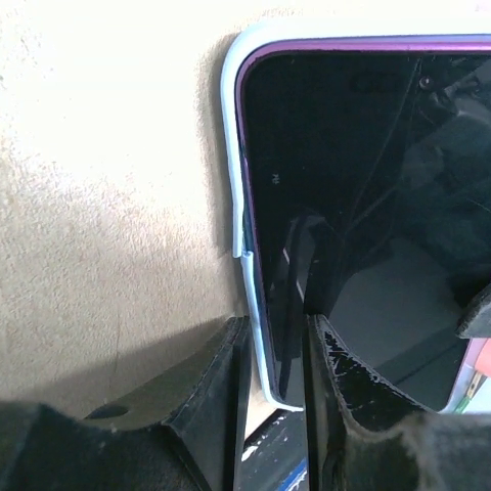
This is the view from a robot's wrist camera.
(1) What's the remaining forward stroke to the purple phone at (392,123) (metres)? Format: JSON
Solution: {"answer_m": 0.020}
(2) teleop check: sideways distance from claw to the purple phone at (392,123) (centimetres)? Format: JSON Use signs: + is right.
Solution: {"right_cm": 3.1}
